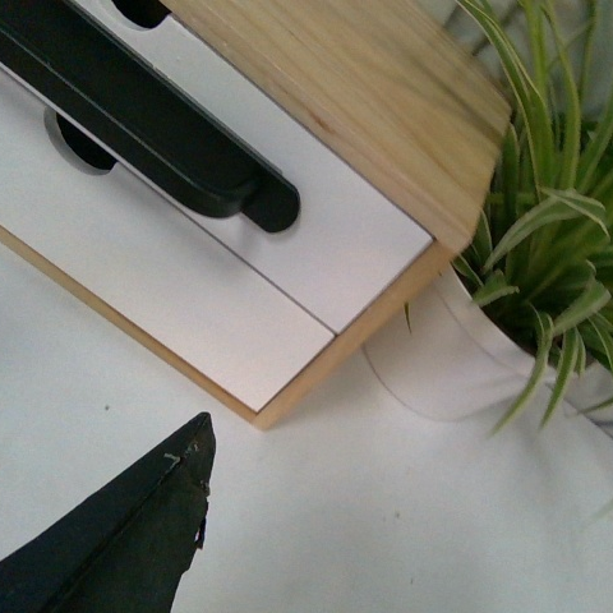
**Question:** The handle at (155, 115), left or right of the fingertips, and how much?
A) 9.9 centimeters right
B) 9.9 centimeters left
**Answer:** B

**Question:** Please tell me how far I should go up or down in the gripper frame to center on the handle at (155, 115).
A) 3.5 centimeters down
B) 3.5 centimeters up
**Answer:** B

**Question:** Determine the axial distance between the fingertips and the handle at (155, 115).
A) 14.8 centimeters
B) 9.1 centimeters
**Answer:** A

